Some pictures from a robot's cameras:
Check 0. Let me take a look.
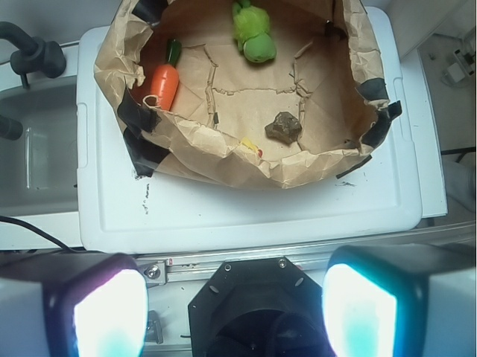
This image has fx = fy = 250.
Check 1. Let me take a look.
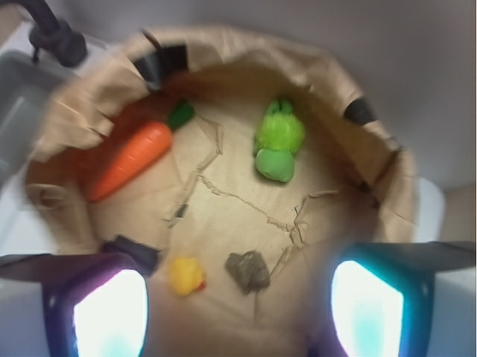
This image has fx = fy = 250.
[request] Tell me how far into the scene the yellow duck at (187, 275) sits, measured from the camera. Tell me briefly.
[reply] Maybe 199 millimeters.
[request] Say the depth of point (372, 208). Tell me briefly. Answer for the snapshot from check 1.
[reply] Maybe 215 millimeters.
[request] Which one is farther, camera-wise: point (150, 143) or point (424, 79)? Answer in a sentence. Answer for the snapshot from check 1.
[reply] It's point (150, 143).
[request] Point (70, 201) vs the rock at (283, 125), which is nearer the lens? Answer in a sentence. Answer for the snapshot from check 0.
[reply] Pretty sure it's the rock at (283, 125).
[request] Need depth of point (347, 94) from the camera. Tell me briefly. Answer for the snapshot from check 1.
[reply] Estimated at 169 millimeters.
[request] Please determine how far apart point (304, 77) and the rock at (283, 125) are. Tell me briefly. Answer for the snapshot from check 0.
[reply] Around 70 millimeters.
